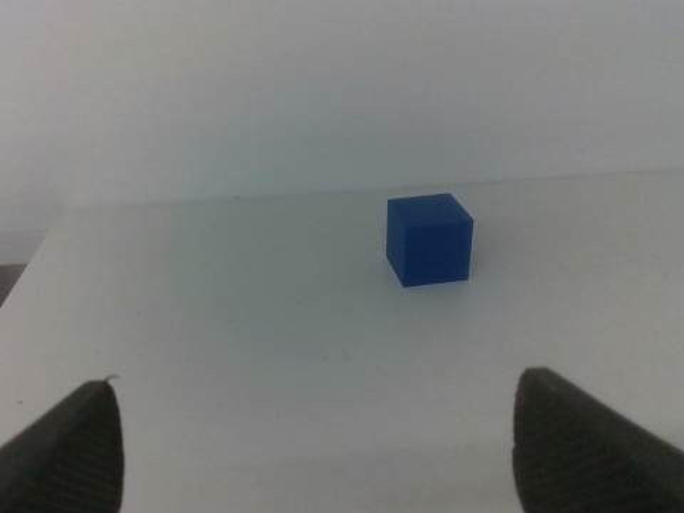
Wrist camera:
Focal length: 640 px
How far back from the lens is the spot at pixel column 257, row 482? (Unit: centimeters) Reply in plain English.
Estimated at 32.1 cm.

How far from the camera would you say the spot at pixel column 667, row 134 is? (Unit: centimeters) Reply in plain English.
That's 64.6 cm.

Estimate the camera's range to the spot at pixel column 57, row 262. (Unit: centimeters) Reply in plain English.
Estimated at 51.8 cm.

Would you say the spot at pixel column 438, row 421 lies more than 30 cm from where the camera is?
Yes.

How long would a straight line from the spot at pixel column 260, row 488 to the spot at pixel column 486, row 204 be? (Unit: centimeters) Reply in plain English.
~37.3 cm

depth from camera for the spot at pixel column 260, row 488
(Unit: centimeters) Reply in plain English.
I'd say 31.8 cm.

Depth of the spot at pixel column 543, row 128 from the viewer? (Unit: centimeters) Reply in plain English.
The camera is 62.8 cm from the spot at pixel column 543, row 128.

